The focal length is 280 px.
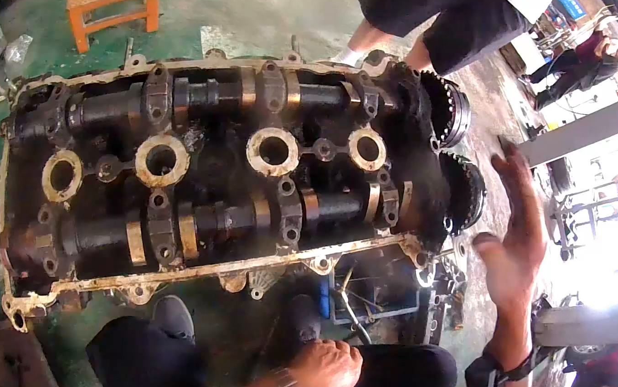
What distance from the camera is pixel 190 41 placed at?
795mm

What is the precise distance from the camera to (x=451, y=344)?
919 mm

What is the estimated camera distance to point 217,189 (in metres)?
0.22

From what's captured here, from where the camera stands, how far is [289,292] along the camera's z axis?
2.276ft

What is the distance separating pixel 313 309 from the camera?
0.72 meters

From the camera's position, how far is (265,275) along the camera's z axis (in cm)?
67.5

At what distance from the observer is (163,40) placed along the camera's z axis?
74.7 centimetres

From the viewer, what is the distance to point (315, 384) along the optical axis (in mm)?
236
